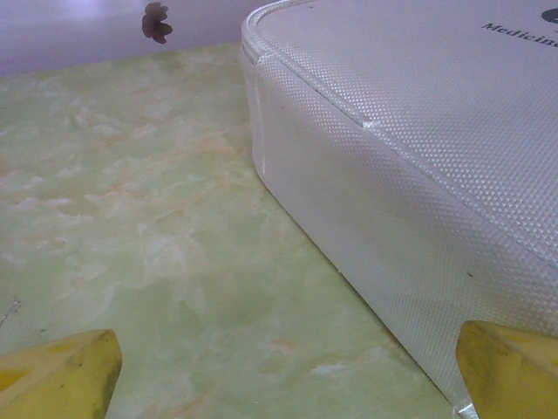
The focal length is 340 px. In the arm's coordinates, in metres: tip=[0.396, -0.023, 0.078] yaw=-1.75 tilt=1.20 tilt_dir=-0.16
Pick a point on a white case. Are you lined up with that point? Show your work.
White case: pixel (404, 115)
Where the gripper would land if lowered vertically: (294, 408)
Gap right in the image: about 0.043 m
Gap up in the image: about 0.066 m
Image right, in the arm's axes = (cos(yaw), sin(yaw)) = (cos(-1.75), sin(-1.75)) = (-0.178, -0.984)
Image up, in the arm's axes = (-sin(yaw), cos(yaw)) = (0.984, -0.178)
Move = gap right * image right + gap up * image up = 0.043 * (-0.178, -0.984) + 0.066 * (0.984, -0.178) = (0.057, -0.054) m
Goal = tip + move = (0.396, -0.023) + (0.057, -0.054) = (0.453, -0.077) m
Length of the move = sqrt(0.057^2 + (-0.054)^2) = 0.079 m
Lined up (within 0.02 m)? 0.079 >= 0.02, so no
